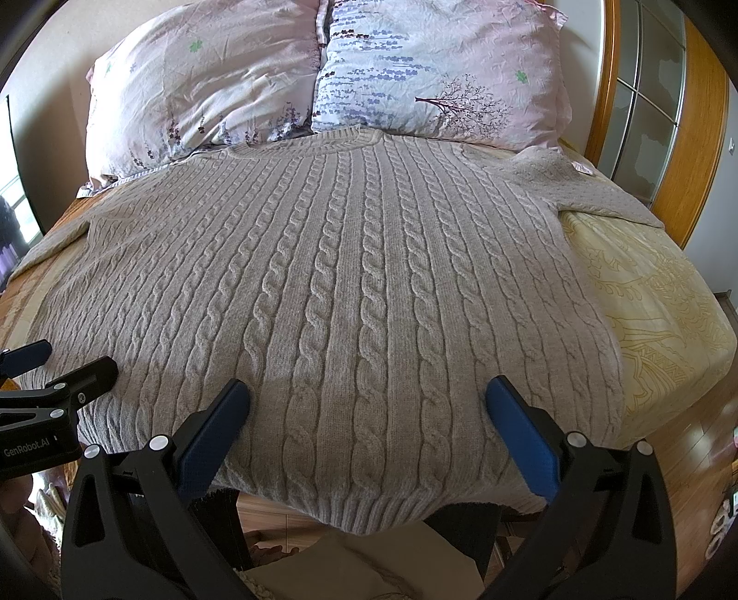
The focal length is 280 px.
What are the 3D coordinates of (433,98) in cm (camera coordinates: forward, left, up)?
(32.2, -9.2, 28.4)

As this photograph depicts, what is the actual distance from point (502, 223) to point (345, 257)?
0.129 meters

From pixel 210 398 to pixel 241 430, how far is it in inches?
0.79

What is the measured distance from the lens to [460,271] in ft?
0.523

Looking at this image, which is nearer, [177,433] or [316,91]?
[177,433]

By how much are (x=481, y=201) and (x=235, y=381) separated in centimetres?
22.9

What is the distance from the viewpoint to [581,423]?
9.4 cm

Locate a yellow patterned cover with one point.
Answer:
(655,296)

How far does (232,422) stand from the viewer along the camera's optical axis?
89 millimetres

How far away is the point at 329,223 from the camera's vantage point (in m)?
0.193

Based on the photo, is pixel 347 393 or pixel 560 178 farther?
pixel 560 178

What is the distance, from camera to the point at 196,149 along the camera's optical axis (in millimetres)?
371

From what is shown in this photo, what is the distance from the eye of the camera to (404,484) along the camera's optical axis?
0.087 meters

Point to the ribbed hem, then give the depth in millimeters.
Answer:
(365, 513), 87 millimeters

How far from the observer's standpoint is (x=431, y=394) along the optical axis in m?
0.109

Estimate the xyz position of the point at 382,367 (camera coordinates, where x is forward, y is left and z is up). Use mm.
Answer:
(117, -6, -28)

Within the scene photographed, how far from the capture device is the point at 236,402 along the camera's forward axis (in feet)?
0.311

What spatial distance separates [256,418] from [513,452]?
9.7cm
